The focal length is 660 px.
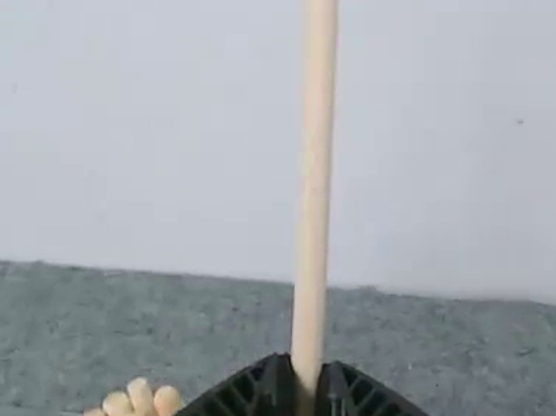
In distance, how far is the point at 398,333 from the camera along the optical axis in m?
0.400

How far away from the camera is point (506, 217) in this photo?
39.0cm

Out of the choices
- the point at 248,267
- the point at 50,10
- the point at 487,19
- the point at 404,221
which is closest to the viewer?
the point at 487,19

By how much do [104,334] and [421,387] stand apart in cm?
19.0

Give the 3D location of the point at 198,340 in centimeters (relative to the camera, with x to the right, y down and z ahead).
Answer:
(-4.7, 8.0, 40.0)

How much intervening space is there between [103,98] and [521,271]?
0.897 feet

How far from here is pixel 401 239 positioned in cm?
41.2

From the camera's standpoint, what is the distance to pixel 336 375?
117 millimetres

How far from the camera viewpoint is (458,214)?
0.394 meters

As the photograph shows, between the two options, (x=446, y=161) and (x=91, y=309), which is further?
(x=91, y=309)

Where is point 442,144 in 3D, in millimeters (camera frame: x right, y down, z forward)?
(92, -36, 365)

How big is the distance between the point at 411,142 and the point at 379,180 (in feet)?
0.105

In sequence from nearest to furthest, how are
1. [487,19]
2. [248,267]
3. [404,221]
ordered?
1. [487,19]
2. [404,221]
3. [248,267]

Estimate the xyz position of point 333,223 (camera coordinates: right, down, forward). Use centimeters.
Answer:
(3.5, 1.0, 41.2)

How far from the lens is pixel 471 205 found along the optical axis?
388 millimetres

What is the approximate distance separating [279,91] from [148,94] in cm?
7.2

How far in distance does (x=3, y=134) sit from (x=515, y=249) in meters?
0.313

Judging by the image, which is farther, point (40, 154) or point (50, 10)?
point (40, 154)

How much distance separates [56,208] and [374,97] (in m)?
0.215

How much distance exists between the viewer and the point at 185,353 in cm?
39.3

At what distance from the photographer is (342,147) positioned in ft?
1.237

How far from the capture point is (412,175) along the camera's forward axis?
1.250 feet

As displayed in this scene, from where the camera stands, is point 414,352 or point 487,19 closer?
point 487,19
